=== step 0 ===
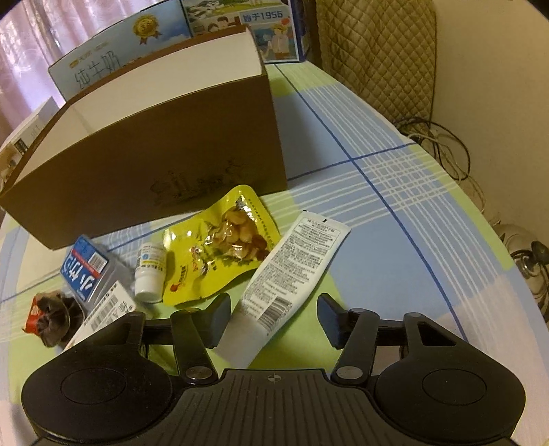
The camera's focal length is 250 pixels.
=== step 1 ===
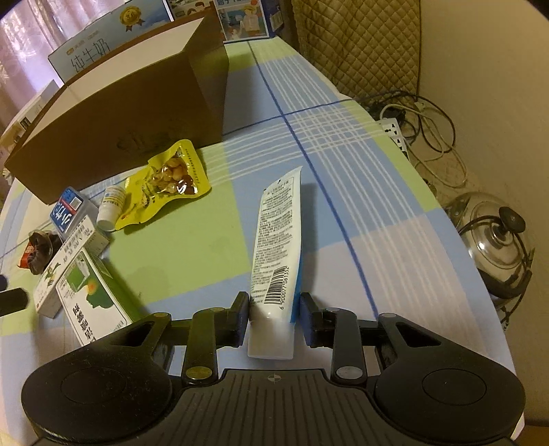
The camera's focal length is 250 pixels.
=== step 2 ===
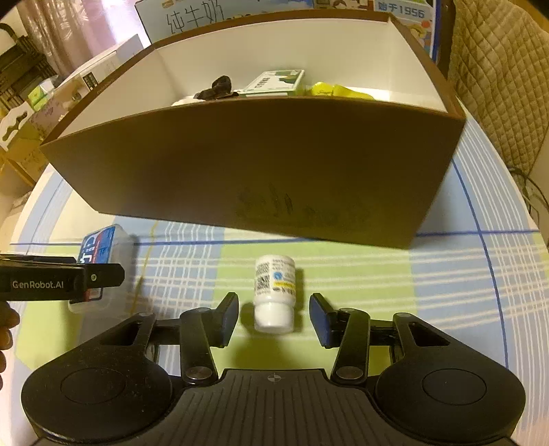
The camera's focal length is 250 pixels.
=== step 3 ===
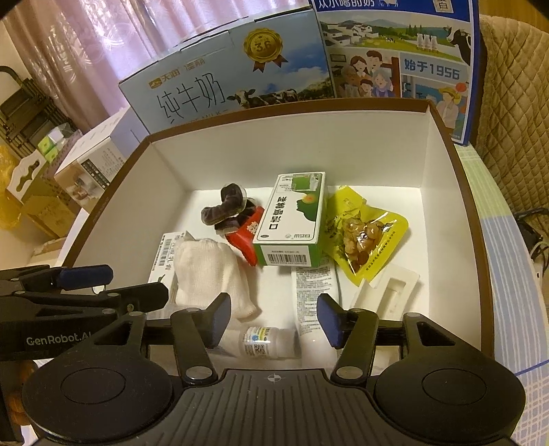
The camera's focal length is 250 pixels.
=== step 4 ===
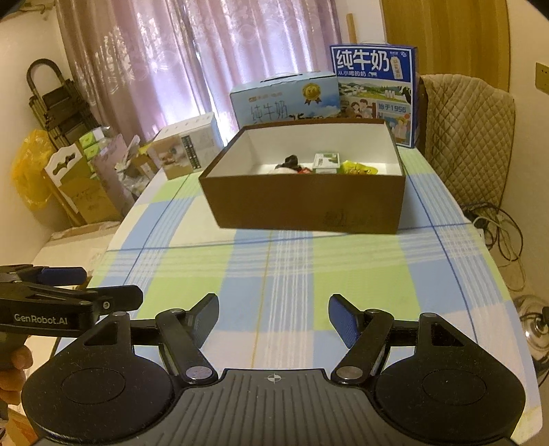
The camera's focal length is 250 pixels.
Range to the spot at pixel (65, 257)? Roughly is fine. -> 1058 millimeters
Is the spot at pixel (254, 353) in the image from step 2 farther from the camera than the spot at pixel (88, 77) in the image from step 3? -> No
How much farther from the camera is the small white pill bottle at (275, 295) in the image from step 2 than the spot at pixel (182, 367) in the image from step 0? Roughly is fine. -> 89 millimeters
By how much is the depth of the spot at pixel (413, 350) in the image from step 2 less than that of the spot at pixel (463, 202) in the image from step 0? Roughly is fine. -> 138 millimeters
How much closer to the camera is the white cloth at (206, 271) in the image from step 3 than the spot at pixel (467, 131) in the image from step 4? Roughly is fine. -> 364 millimeters
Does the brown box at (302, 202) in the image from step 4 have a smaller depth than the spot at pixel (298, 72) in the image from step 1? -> No
